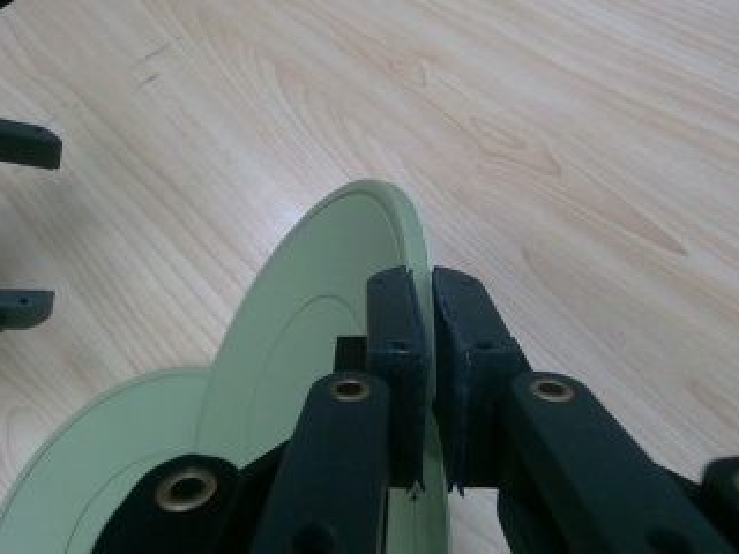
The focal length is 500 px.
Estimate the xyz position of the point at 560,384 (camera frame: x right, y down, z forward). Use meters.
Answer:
(0.028, 0.016, 0.073)

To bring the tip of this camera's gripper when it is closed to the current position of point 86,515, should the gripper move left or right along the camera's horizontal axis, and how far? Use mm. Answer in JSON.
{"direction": "left", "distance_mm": 131}

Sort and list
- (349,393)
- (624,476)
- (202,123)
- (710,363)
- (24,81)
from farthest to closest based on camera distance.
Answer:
(24,81) > (202,123) > (710,363) > (349,393) > (624,476)

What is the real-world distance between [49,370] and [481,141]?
25.8 cm

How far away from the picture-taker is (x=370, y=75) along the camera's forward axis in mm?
313

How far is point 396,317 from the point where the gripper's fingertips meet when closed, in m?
0.024

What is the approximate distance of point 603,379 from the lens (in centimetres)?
21.7

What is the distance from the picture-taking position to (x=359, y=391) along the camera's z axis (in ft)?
0.244

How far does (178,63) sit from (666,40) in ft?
1.016

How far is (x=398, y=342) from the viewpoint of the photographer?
0.264ft

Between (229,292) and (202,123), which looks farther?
(202,123)

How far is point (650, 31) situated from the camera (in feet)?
0.980

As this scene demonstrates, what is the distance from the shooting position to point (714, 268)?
23.2cm

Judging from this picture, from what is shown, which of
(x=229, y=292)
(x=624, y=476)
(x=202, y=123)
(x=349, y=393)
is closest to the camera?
(x=624, y=476)

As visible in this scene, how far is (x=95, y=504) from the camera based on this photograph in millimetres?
215

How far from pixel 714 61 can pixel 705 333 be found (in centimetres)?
16.9

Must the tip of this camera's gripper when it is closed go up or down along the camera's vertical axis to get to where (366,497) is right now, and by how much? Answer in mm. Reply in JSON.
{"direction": "down", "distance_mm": 17}

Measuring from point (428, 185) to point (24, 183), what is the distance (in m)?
0.251

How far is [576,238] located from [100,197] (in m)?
0.270

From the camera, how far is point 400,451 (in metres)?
0.079

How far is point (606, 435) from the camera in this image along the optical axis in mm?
62

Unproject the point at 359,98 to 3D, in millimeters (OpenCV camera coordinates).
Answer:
(-6, -109, 306)

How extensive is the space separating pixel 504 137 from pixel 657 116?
83mm

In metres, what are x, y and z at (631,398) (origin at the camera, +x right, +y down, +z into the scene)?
(0.112, 0.052, 0.213)

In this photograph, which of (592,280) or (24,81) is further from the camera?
(24,81)

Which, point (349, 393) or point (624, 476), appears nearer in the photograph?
point (624, 476)

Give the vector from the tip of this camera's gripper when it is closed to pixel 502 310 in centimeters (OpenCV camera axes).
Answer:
(5.3, 0.9, 12.5)
